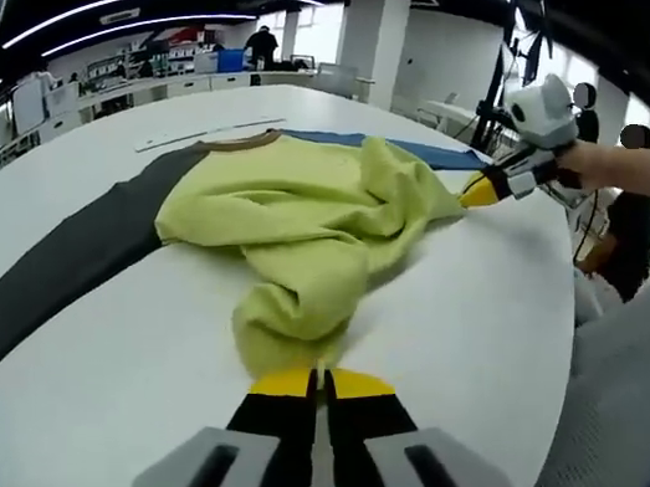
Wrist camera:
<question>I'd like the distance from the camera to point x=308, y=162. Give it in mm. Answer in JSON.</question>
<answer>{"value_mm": 309}</answer>
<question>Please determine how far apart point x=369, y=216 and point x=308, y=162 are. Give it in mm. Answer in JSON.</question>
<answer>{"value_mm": 145}</answer>
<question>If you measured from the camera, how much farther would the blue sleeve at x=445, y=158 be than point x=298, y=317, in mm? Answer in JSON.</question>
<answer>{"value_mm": 322}</answer>
